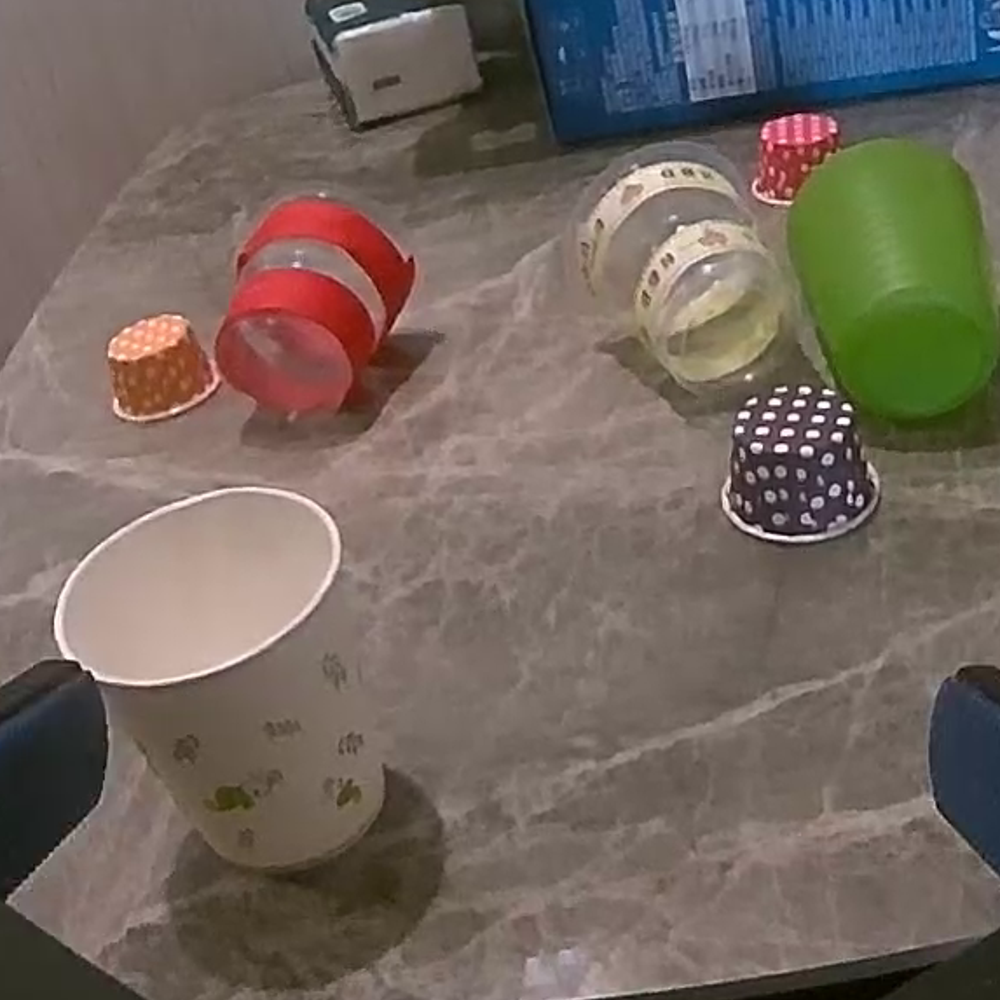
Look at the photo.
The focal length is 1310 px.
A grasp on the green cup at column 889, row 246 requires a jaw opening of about 6.4 centimetres.
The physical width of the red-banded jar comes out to 6.6 centimetres.
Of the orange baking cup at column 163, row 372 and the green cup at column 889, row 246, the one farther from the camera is the orange baking cup.
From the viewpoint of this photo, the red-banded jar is 48.6 centimetres away.
